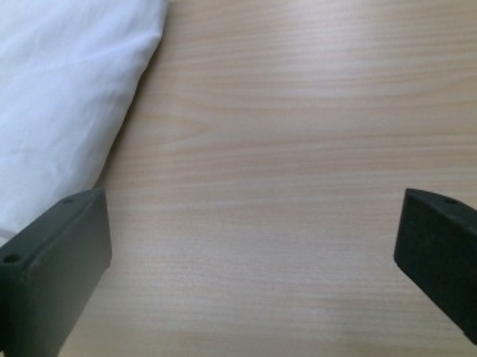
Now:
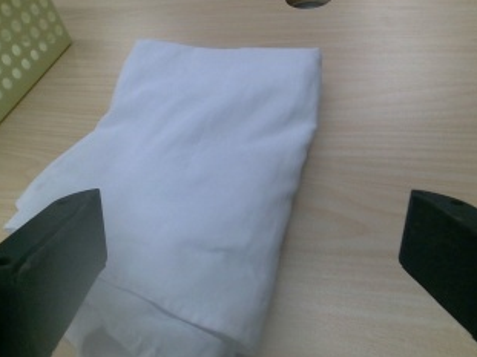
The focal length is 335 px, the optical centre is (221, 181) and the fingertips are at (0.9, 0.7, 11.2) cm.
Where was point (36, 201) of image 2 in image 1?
out of view
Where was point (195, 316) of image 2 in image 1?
out of view
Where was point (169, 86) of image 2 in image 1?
[1, 11]
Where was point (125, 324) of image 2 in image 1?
out of view
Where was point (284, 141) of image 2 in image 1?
[119, 50]
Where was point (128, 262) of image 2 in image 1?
out of view
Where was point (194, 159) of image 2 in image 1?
[17, 77]
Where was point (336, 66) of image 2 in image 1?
out of view
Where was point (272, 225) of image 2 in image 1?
[86, 124]
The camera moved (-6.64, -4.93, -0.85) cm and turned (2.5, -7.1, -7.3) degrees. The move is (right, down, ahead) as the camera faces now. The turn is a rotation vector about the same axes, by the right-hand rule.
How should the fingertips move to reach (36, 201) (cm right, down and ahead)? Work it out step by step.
In image 1: out of view, so can't triangulate
Estimated depth ≈ 22.2 cm
Right of the camera = (x - centre x) * depth / focal length = (36 - 221) * 22.2 / 335 = -12.3 cm
Down from the camera = (y - centre y) * depth / focal length = (201 - 181) * 22.2 / 335 = 1.3 cm
Offset = (right, down, depth) - fingertips = (-12.3, 1.3, 22.2) - (0.9, 0.7, 11.2) = (-13.2, 0.6, 11.0) cm
Between the fingers? no
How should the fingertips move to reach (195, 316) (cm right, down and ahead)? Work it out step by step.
In image 1: out of view, so can't triangulate
Estimated depth ≈ 14.2 cm
Right of the camera = (x - centre x) * depth / focal length = (195 - 221) * 14.2 / 335 = -1.1 cm
Down from the camera = (y - centre y) * depth / focal length = (316 - 181) * 14.2 / 335 = 5.7 cm
Offset = (right, down, depth) - fingertips = (-1.1, 5.7, 14.2) - (0.9, 0.7, 11.2) = (-2.0, 5.0, 3.0) cm
Between the fingers? no
